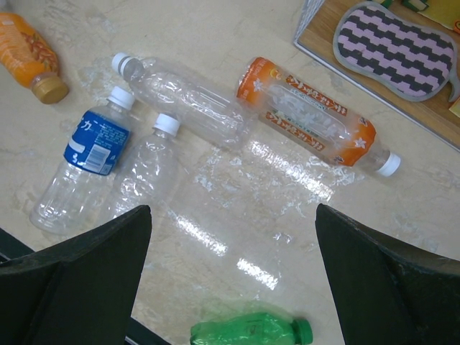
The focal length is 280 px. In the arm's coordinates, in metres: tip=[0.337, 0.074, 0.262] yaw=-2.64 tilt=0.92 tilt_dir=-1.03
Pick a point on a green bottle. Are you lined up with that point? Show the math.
Green bottle: pixel (259, 328)
Spot straight below the gripper: (244, 196)
Offset right in the picture ≈ 0.019 m
Offset up in the picture ≈ -0.168 m
Picture right, in the arm's axes = (cos(yaw), sin(yaw)) = (cos(-2.64), sin(-2.64)) = (-0.877, -0.481)
Picture up, in the arm's axes = (-sin(yaw), cos(yaw)) = (0.481, -0.877)
Move = offset right × picture right + offset up × picture up = 0.019 × (-0.877, -0.481) + (-0.168) × (0.481, -0.877) = (-0.097, 0.138) m
Target = tip + move = (0.337, 0.074) + (-0.097, 0.138) = (0.240, 0.212) m
Distance to move = √((-0.097)² + 0.138²) = 0.169 m
Lined up (within 0.02 m)? 0.169 ≥ 0.02, so no
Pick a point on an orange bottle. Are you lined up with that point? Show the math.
Orange bottle: pixel (27, 57)
Spot straight below the gripper: (244, 196)
Offset right in the picture ≈ -0.286 m
Offset up in the picture ≈ 0.187 m
Picture right, in the arm's axes = (cos(yaw), sin(yaw)) = (cos(-2.64), sin(-2.64)) = (-0.877, -0.481)
Picture up, in the arm's axes = (-sin(yaw), cos(yaw)) = (0.481, -0.877)
Move = offset right × picture right + offset up × picture up = -0.286 × (-0.877, -0.481) + 0.187 × (0.481, -0.877) = (0.341, -0.026) m
Target = tip + move = (0.337, 0.074) + (0.341, -0.026) = (0.678, 0.048) m
Distance to move = √(0.341² + (-0.026)²) = 0.342 m
Lined up (within 0.02 m)? 0.342 ≥ 0.02, so no
